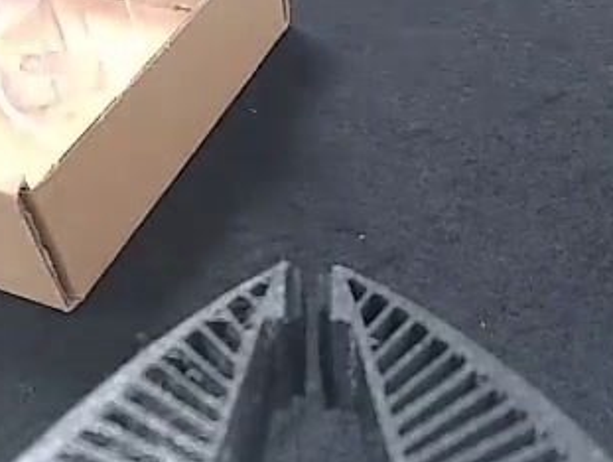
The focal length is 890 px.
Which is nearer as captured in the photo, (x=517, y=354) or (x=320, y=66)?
(x=517, y=354)

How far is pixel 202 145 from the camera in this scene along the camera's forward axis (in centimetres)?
33.2

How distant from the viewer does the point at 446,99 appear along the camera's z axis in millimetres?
330

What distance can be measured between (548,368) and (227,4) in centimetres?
17.3

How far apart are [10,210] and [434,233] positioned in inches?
5.06

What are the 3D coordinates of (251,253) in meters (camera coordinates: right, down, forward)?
(-0.018, 0.007, 0.293)

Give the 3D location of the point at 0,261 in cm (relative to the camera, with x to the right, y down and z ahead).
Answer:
(-9.2, 0.9, 28.3)

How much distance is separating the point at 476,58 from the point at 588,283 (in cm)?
11.1

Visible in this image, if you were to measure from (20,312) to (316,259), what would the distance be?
0.304 feet

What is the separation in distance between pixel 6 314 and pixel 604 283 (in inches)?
7.24

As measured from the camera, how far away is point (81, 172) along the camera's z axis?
0.274m

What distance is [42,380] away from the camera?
0.271 metres

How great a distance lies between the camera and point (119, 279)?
0.965 ft

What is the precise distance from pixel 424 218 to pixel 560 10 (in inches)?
4.81

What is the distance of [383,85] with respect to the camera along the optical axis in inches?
13.34

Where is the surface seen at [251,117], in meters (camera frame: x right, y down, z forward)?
(-0.021, -0.043, 0.338)

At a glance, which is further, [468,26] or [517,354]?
[468,26]

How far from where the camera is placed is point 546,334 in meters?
0.263

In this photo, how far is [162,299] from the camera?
0.937ft

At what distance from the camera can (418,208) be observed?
0.299 metres
